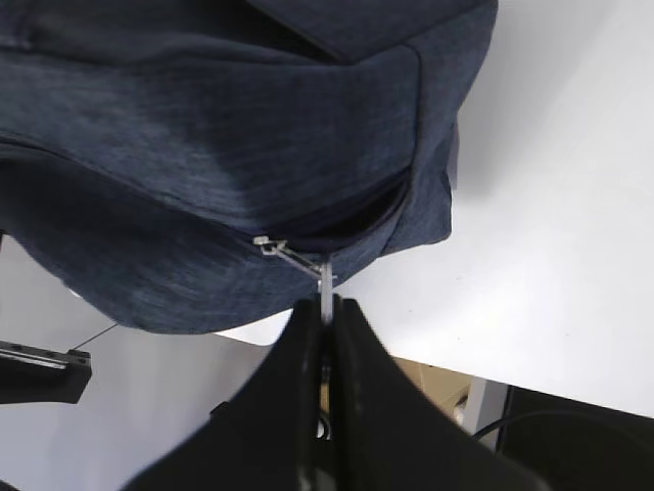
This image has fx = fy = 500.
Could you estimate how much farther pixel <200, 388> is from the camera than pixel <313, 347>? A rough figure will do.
About 112cm.
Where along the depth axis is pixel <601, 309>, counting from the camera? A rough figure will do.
About 27cm.
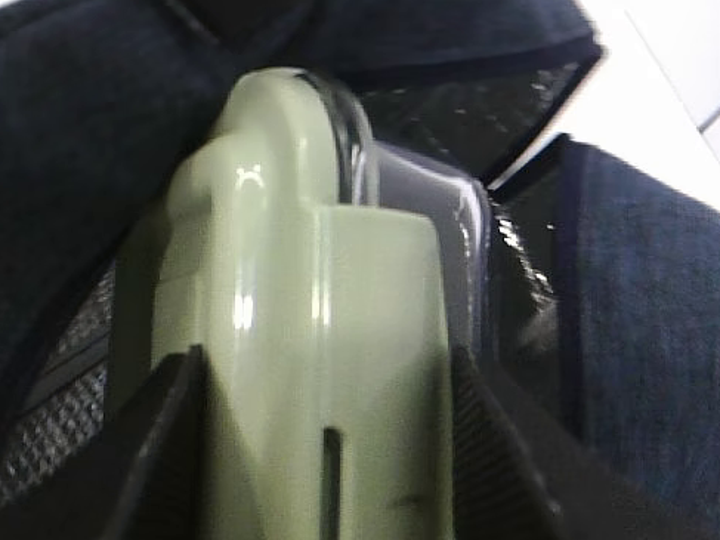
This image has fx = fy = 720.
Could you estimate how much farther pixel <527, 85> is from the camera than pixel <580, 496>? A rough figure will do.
About 12cm.
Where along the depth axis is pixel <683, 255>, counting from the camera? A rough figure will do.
About 17cm.
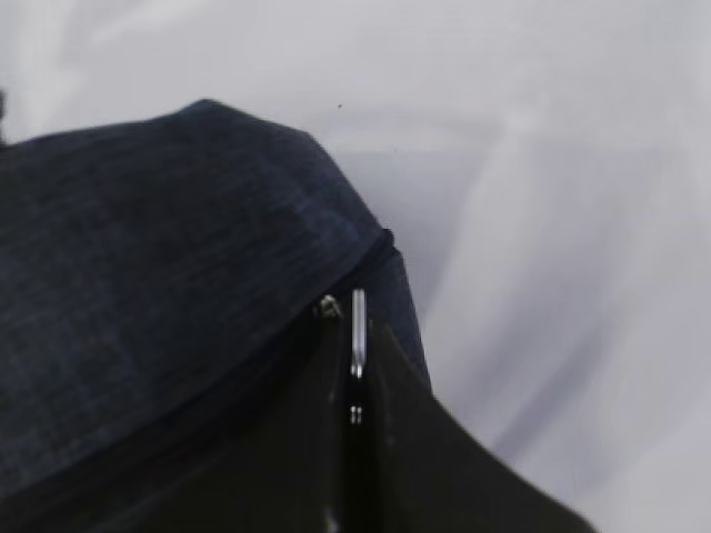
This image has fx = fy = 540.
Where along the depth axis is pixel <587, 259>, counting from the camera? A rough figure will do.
About 28cm.
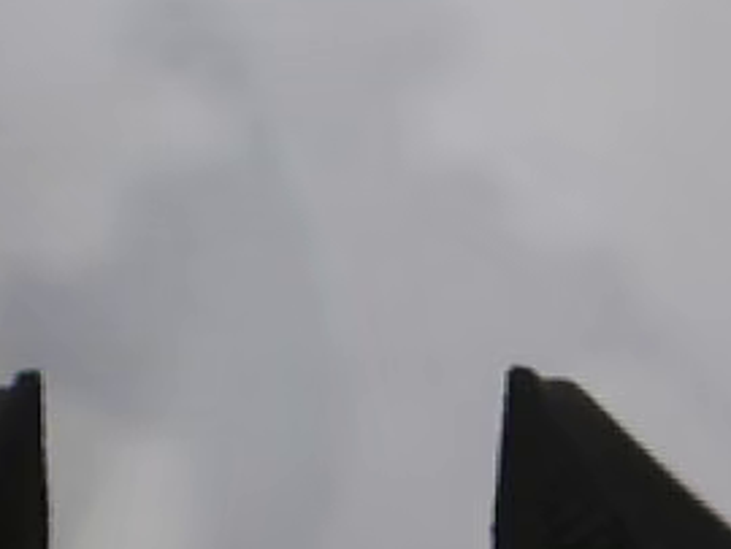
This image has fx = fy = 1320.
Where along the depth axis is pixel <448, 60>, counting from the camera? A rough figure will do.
About 41cm.
